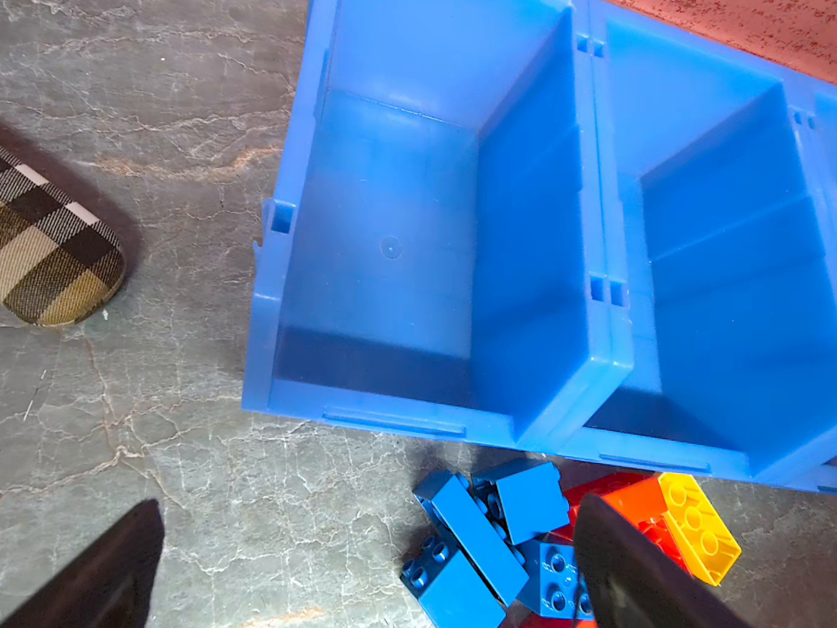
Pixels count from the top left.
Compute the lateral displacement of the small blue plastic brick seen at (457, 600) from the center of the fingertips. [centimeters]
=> 4.5 right
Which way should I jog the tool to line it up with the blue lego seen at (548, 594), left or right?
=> right
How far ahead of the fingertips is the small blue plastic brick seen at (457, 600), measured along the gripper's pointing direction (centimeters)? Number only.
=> 5.9
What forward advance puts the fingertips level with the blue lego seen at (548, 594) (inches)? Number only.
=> 2.4
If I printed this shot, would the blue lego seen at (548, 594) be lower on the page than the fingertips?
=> yes
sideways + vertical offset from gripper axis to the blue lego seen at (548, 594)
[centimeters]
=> 9.3 right / 14.5 down
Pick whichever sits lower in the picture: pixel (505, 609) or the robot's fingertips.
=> pixel (505, 609)
